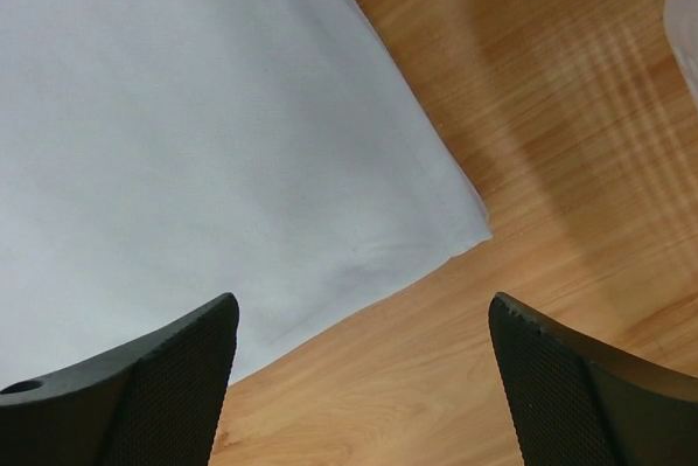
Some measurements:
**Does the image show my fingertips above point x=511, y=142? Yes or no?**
No.

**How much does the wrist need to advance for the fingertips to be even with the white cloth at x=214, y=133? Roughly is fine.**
Roughly 6 cm.

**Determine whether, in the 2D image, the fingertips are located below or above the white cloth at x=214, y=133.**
Below.

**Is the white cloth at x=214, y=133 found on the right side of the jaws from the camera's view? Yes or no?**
No.

